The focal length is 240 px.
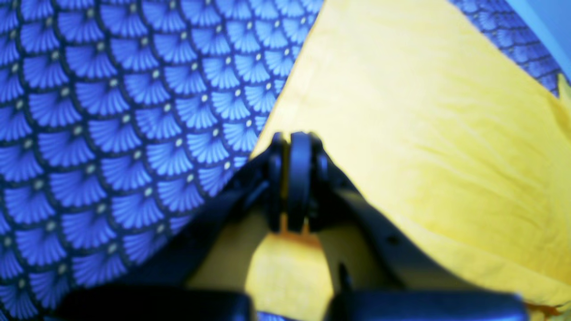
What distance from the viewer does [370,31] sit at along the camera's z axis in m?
0.257

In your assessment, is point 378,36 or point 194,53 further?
point 378,36

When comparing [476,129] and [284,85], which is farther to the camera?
[476,129]

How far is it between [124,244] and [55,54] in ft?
0.453

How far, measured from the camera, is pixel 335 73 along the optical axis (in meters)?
0.233

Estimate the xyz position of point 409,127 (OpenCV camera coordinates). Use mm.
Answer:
(125, -38, 253)

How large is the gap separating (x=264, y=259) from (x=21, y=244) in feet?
0.491

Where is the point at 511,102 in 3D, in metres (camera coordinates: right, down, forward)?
(0.297, -0.082, 0.321)

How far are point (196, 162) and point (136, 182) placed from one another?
41 mm

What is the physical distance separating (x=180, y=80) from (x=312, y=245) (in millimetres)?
167

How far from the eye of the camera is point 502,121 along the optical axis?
30.8cm

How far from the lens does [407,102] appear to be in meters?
0.258

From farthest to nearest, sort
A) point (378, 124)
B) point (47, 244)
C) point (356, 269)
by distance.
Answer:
1. point (378, 124)
2. point (47, 244)
3. point (356, 269)

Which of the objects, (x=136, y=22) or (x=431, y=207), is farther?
(x=431, y=207)

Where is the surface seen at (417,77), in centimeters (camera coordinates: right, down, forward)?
(14.2, -9.5, 26.9)

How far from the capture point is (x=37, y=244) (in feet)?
0.470

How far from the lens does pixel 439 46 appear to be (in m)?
0.290

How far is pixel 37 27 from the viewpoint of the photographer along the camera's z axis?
0.161m

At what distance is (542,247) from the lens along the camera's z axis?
11.65 inches

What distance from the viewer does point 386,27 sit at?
0.874 feet

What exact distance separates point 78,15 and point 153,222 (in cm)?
15.7

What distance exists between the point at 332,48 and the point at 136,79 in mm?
173

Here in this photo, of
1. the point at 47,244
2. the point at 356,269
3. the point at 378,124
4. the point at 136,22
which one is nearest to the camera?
the point at 356,269
